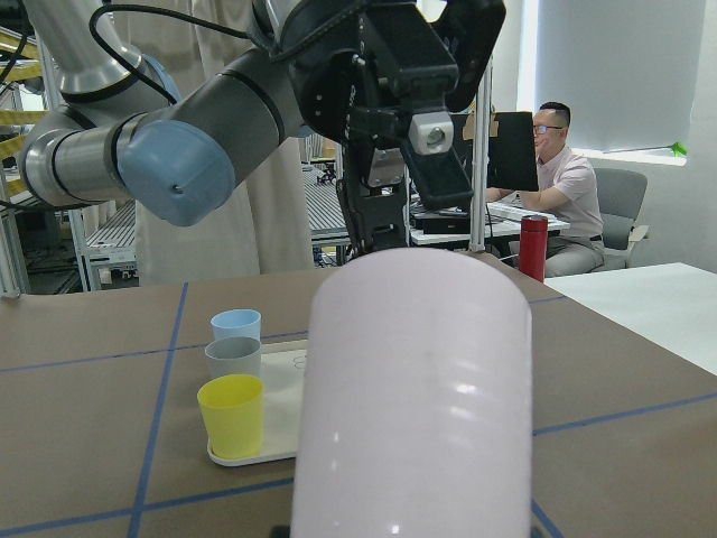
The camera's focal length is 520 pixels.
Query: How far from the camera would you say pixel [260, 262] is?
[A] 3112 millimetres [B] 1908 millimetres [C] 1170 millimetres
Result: B
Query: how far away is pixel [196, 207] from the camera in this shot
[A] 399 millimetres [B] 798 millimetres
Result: A
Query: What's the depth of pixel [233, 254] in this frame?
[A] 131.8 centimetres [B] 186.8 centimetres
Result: B
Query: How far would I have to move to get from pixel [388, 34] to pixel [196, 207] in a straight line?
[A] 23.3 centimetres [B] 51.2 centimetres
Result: A
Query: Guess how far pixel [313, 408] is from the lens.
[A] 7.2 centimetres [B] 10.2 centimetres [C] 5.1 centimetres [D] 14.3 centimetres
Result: D
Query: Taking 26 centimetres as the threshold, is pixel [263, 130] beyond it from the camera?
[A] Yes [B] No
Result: A
